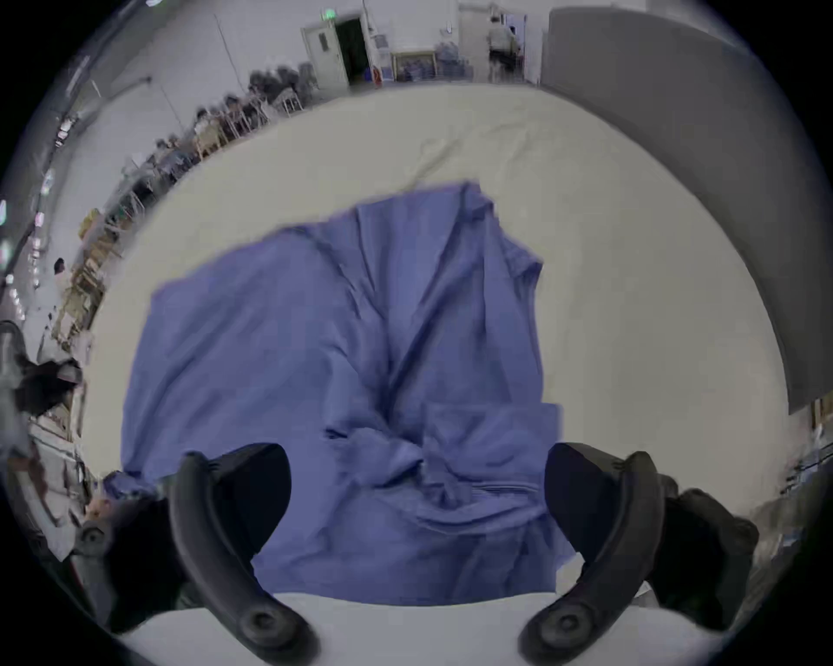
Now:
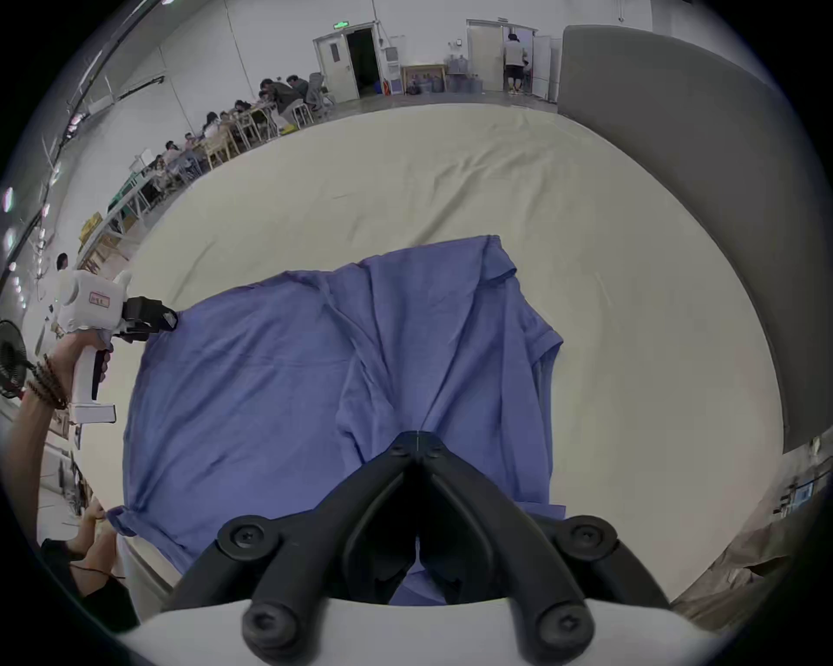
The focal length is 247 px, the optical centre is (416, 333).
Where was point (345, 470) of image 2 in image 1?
[332, 380]
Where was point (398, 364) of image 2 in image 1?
[384, 283]
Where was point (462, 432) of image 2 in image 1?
[448, 338]
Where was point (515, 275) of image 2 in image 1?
[493, 211]
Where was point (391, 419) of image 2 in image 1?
[378, 329]
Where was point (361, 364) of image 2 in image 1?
[349, 285]
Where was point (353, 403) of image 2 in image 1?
[341, 321]
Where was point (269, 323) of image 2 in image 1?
[265, 268]
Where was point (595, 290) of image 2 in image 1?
[574, 223]
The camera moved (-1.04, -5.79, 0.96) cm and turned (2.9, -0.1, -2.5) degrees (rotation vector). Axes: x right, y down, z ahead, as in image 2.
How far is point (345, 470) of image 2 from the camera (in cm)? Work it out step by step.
Match in image 1: (332, 380)
Lens distortion: too large to triangulate
Estimated depth: about 16.1 cm
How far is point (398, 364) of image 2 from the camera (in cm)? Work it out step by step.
Match in image 1: (384, 283)
Lens distortion: small
With the camera's turn undone = (384, 283) rotated by (-2.9, 0.1, 2.5) degrees = (387, 295)
Shift in y = 295 - 364 = -69 px
Pixels from centre = 295 - 333 = -38 px
Depth = (focal length * move down - pixels from centre * move ahead) / shift = (247 * (-5.79) - (-38) * 0.96) / (-69) = (-1430.13 - (-36.48)) / (-69) = -1393.65 / (-69) = 20.2 cm
